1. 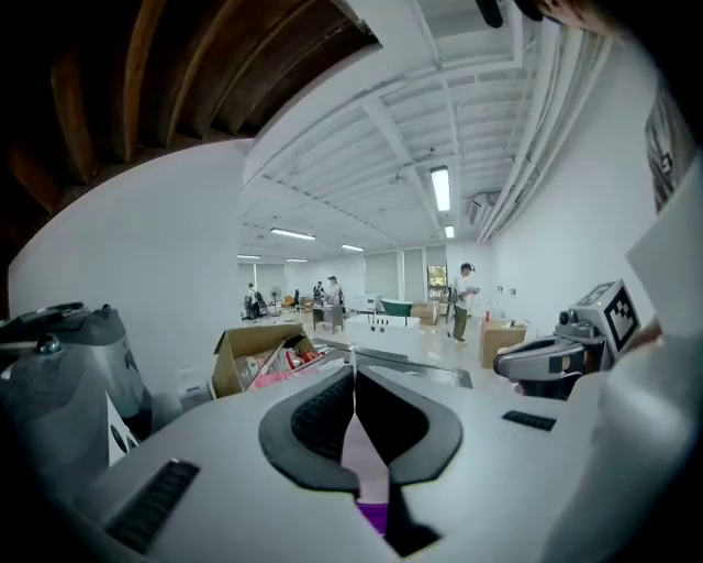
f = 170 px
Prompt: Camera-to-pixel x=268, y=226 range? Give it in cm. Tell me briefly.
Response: Somewhere near 345 cm.

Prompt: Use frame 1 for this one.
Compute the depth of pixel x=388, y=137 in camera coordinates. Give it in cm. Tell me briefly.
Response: The depth is 116 cm.

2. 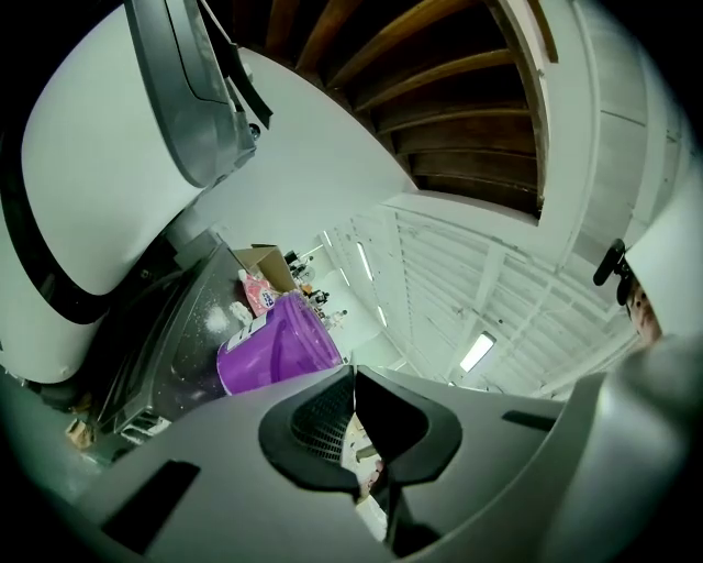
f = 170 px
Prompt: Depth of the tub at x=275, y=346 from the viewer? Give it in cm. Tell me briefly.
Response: 20 cm, roughly.

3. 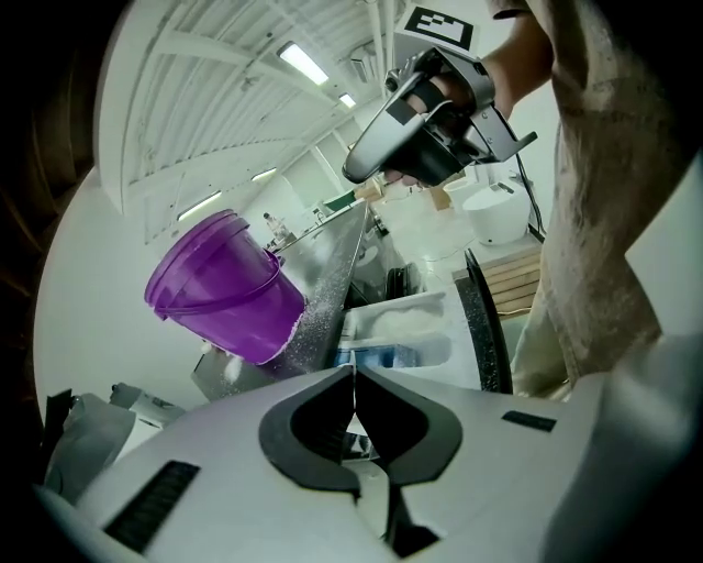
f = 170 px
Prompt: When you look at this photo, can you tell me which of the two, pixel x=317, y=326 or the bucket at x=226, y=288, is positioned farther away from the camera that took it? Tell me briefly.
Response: Pixel x=317, y=326 is more distant.

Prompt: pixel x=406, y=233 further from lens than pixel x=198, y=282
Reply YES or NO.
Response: YES

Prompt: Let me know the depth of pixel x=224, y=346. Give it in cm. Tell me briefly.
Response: 17 cm, roughly.

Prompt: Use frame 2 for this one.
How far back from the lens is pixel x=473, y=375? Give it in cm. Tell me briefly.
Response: I'd say 251 cm.

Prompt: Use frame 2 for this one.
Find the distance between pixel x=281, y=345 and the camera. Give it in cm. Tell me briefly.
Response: 20 cm or so.

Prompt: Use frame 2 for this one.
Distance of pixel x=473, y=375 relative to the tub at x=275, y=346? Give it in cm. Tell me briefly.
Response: My estimate is 376 cm.

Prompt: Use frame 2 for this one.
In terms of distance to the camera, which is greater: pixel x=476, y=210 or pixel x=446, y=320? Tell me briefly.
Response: Pixel x=446, y=320 is deeper.

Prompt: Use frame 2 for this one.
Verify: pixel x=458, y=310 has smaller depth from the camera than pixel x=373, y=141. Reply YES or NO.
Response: NO

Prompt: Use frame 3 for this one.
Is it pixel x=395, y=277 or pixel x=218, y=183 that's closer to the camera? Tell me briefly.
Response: Closer: pixel x=395, y=277

